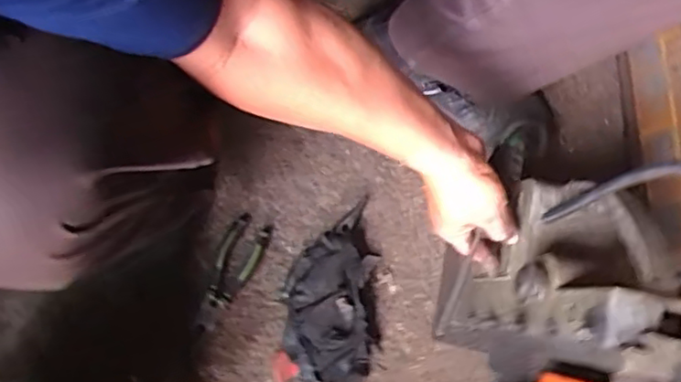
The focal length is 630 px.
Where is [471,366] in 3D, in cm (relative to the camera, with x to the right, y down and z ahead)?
(16.5, 22.1, 81.5)

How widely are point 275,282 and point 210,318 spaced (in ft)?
0.31

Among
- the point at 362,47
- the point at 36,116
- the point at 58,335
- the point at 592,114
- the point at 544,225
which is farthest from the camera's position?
the point at 592,114

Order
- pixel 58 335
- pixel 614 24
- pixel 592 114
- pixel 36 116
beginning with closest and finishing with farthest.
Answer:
1. pixel 36 116
2. pixel 614 24
3. pixel 58 335
4. pixel 592 114

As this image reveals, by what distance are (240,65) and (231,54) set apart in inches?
0.41

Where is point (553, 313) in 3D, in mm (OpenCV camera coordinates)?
(170, 98, 520)

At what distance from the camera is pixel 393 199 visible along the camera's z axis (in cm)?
84.8

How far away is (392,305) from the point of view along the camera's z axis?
2.707ft

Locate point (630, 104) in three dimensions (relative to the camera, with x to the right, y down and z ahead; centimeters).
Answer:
(39.6, -11.9, 89.5)

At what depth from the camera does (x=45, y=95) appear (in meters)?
0.34

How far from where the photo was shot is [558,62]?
61.9cm

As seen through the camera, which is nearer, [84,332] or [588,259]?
[588,259]

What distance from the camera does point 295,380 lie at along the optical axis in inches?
31.30

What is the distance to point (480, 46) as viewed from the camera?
629 millimetres

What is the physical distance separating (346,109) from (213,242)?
40.1 cm

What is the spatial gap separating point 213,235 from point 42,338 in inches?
9.74

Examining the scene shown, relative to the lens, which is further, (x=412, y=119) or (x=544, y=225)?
(x=544, y=225)

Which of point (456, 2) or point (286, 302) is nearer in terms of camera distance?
point (456, 2)

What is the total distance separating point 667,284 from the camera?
0.47 metres

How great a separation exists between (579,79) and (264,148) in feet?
1.47

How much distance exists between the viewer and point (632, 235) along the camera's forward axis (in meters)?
0.50

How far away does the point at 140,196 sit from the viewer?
377 millimetres

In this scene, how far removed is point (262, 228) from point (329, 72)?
385 millimetres
